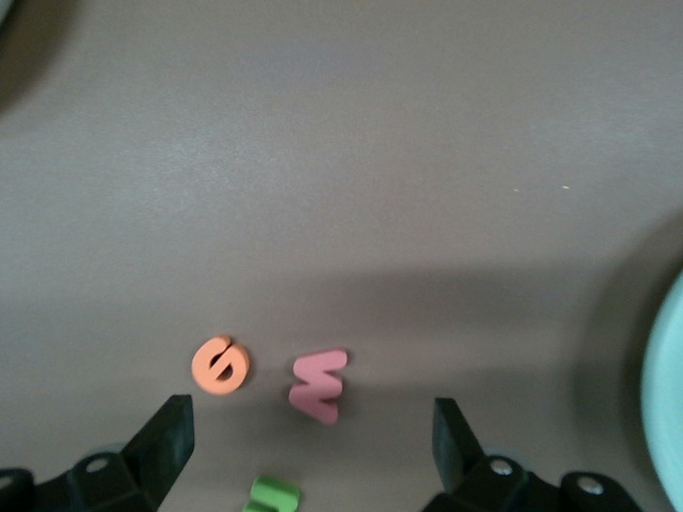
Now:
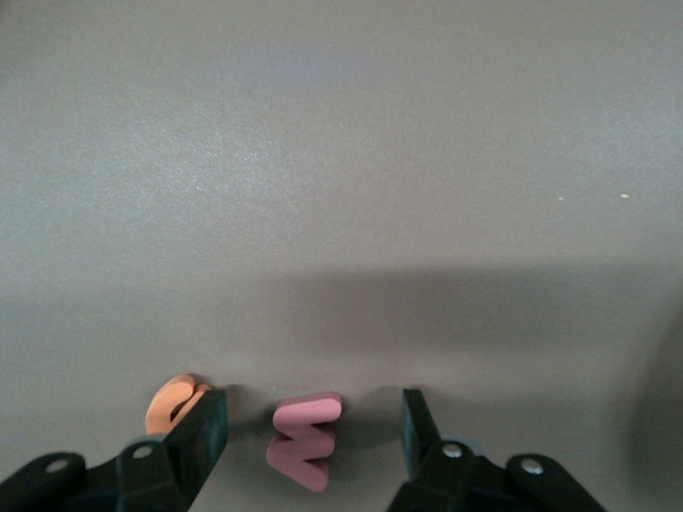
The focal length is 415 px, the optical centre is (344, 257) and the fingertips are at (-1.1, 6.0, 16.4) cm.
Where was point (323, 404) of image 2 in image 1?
[333, 356]
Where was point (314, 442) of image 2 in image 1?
[326, 385]
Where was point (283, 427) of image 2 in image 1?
[301, 374]
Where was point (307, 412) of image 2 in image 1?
[320, 362]
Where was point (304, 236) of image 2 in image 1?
[315, 224]
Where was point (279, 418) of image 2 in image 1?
[298, 368]
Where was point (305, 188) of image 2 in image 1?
[315, 185]
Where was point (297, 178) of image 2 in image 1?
[308, 178]
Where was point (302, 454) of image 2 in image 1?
[317, 396]
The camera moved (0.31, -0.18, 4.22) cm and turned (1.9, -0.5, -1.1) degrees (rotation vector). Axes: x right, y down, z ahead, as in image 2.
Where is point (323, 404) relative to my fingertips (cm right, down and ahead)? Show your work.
In image 1: (333, 356)
Lens distortion: small
Corrected for the turn = (333, 356) rotated by (-1.9, 0.5, 1.1) degrees = (334, 370)
Parallax in y = 370 - 404 = -34 px
Pixels from centre = 370 - 257 = 113 px
Depth = (focal length × move down - pixels from centre × move ahead) / parallax = (415 × (-0.18) - 113 × 4.22) / (-34) = (-74.7 - 476.86) / (-34) = -551.56 / (-34) = 16.2 cm
Right of the camera = (x - centre x) × depth / focal length = (323 - 344) × 16.2 / 415 = -0.8 cm
Down from the camera = (y - centre y) × depth / focal length = (404 - 257) × 16.2 / 415 = 5.7 cm
Offset = (right, down, depth) - fingertips = (-0.8, 5.7, 16.2) - (-1.1, 6.0, 16.4) = (0.3, -0.3, -0.2) cm
Is that point where the fingertips would close? yes
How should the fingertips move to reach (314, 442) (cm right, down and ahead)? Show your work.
In image 1: (326, 385)
Lens distortion: small
Corrected for the turn = (326, 385) rotated by (-1.9, 0.5, 1.1) degrees = (327, 400)
Parallax in y = 400 - 442 = -42 px
Pixels from centre = 400 - 257 = 143 px
Depth = (focal length × move down - pixels from centre × move ahead) / parallax = (415 × (-0.18) - 143 × 4.22) / (-42) = (-74.7 - 603.46) / (-42) = -678.16 / (-42) = 16.1 cm
Right of the camera = (x - centre x) × depth / focal length = (314 - 344) × 16.1 / 415 = -1.2 cm
Down from the camera = (y - centre y) × depth / focal length = (442 - 257) × 16.1 / 415 = 7.2 cm
Offset = (right, down, depth) - fingertips = (-1.2, 7.2, 16.1) - (-1.1, 6.0, 16.4) = (-0.1, 1.2, -0.3) cm
Is that point where the fingertips would close? maybe
